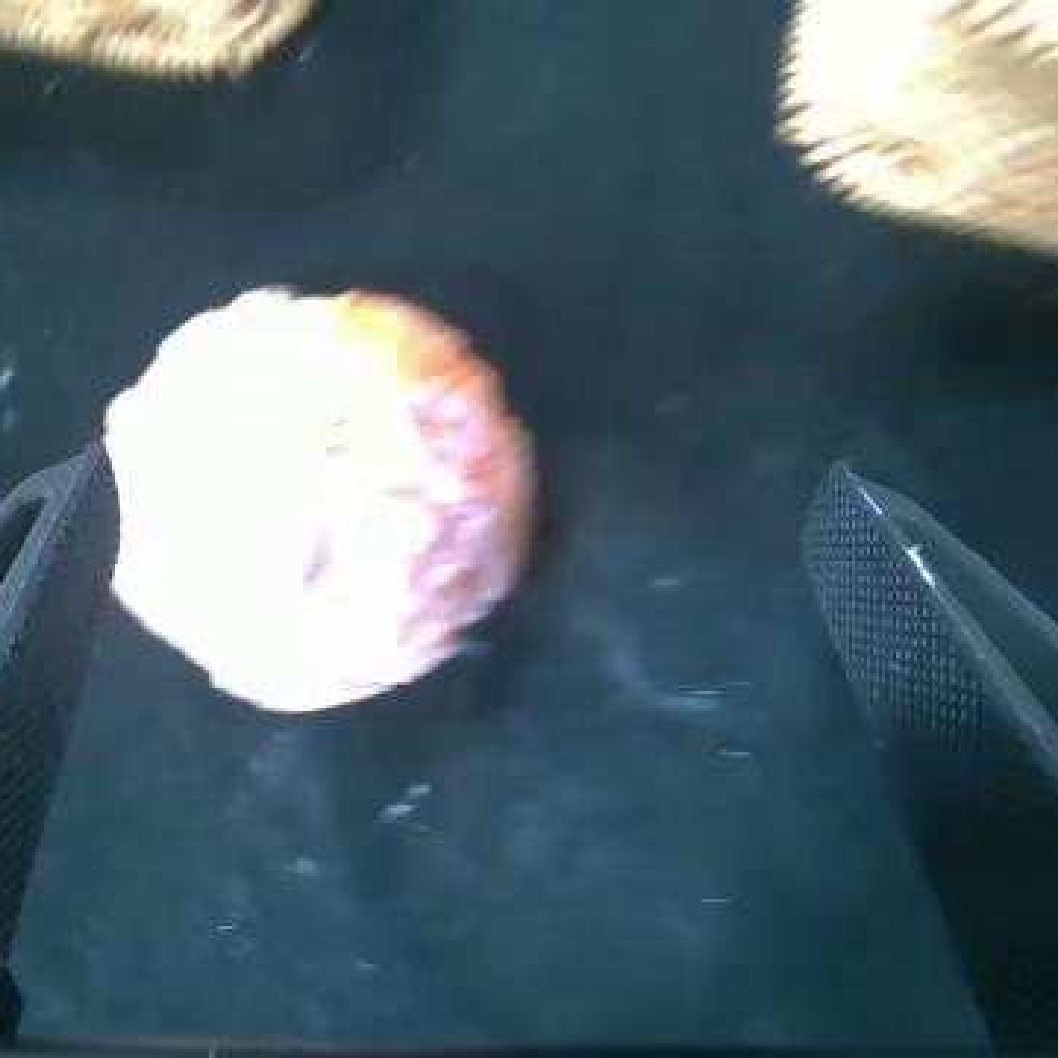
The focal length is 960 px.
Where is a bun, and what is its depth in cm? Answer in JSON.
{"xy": [318, 498], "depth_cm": 14.3}
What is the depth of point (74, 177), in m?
0.201
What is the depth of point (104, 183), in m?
0.200
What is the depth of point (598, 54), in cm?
18.4
